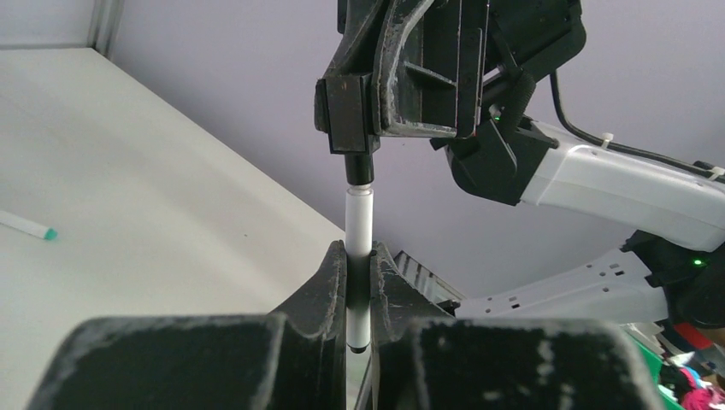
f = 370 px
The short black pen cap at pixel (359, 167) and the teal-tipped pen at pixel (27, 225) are 0.431 metres apart.
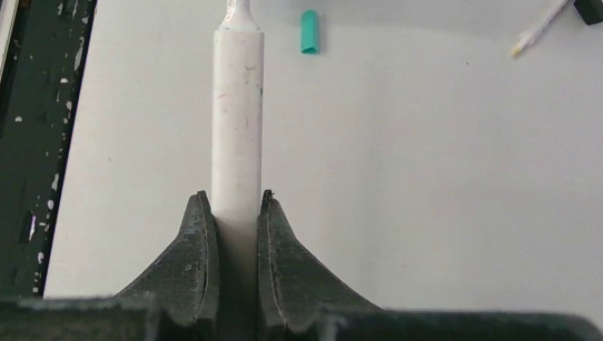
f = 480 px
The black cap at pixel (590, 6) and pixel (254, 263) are 0.408 metres apart.
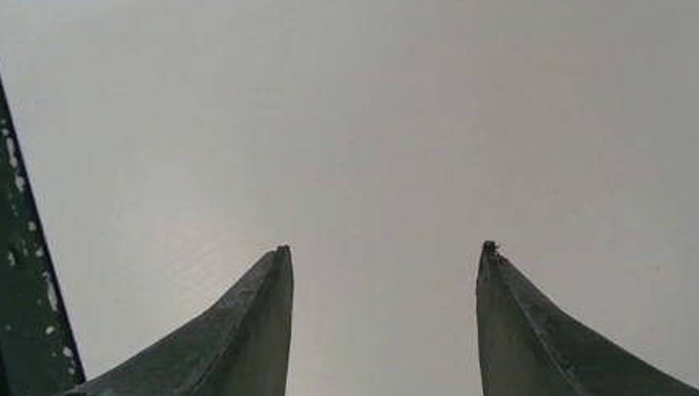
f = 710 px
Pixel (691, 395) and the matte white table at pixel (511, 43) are 0.309 metres apart.
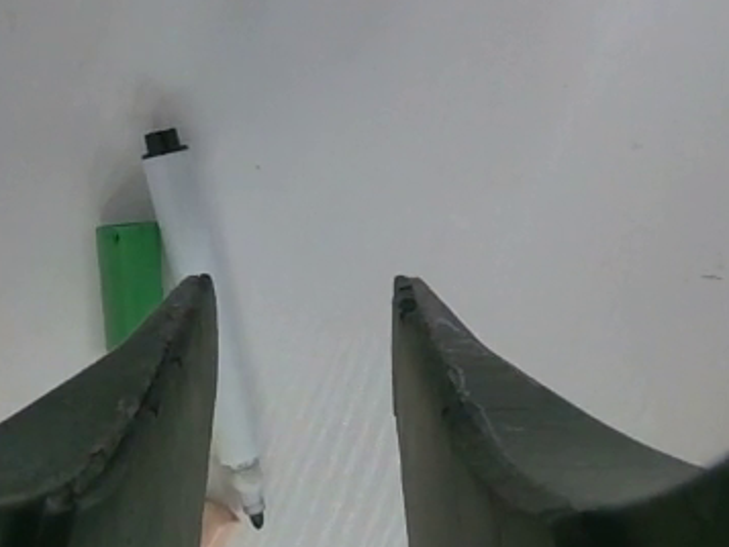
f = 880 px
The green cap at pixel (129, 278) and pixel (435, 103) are 0.078 metres apart.
